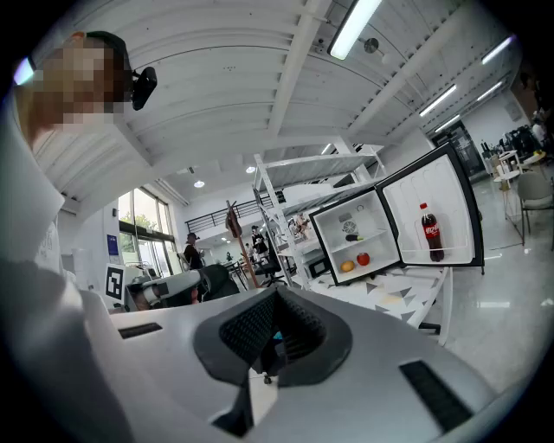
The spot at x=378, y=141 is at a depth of 2.93 m.
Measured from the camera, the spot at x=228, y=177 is 5.87 m away.
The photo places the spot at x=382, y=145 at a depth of 3.10 m.
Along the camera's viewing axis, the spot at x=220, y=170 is 5.26 m out.
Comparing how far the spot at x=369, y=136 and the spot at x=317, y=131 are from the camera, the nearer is the spot at x=317, y=131.
